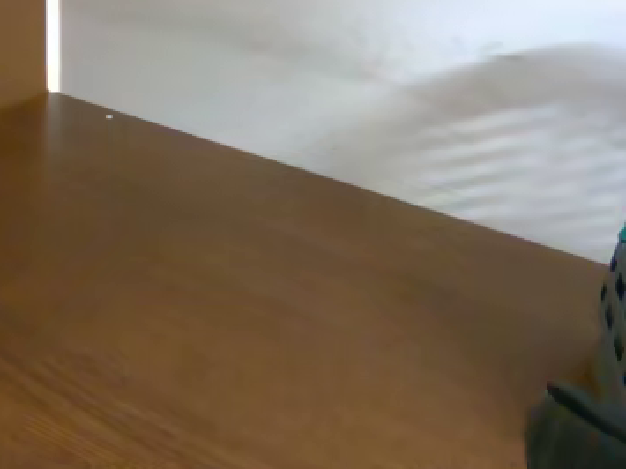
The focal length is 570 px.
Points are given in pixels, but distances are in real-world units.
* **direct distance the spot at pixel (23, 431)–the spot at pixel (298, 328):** 0.190 meters
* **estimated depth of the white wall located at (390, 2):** 0.565 meters
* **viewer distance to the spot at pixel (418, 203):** 0.642 meters
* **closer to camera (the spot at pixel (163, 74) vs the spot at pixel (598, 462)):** The spot at pixel (598, 462)
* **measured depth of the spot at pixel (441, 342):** 0.431 meters
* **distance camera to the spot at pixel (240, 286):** 0.438 meters
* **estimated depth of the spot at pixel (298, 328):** 0.408 meters
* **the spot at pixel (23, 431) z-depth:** 0.283 meters
